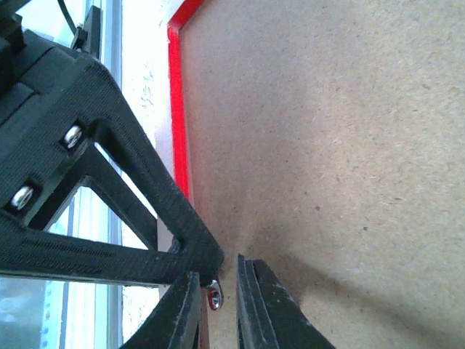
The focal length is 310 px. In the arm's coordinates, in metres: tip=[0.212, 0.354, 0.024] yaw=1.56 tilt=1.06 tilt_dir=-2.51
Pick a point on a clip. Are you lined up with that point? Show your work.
Clip: at (213, 296)
Where the gripper would land if lowered straight down: (271, 287)
Error right in the picture ≈ -0.033 m
Error up in the picture ≈ -0.003 m
Picture right, in the arm's axes = (cos(yaw), sin(yaw)) = (cos(1.56), sin(1.56)) = (0.011, 1.000)
Picture up, in the arm's axes = (-sin(yaw), cos(yaw)) = (-1.000, 0.011)
Move = error right · picture right + error up · picture up = -0.033 · (0.011, 1.000) + (-0.003) · (-1.000, 0.011) = (0.003, -0.033) m
Target = tip + move = (0.212, 0.354) + (0.003, -0.033) = (0.215, 0.321) m
Distance to move = √(0.003² + (-0.033)²) = 0.033 m
Lined up (within 0.02 m)? 0.033 ≥ 0.02, so no
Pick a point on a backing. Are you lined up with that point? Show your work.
Backing: at (377, 146)
Where the gripper would land if lowered straight down: (271, 287)
Error right in the picture ≈ 0.045 m
Error up in the picture ≈ 0.039 m
Picture right, in the arm's axes = (cos(yaw), sin(yaw)) = (cos(1.56), sin(1.56)) = (0.011, 1.000)
Picture up, in the arm's axes = (-sin(yaw), cos(yaw)) = (-1.000, 0.011)
Move = error right · picture right + error up · picture up = 0.045 · (0.011, 1.000) + 0.039 · (-1.000, 0.011) = (-0.039, 0.045) m
Target = tip + move = (0.212, 0.354) + (-0.039, 0.045) = (0.173, 0.399) m
Distance to move = √((-0.039)² + 0.045²) = 0.060 m
Lined up (within 0.02 m)? 0.060 ≥ 0.02, so no
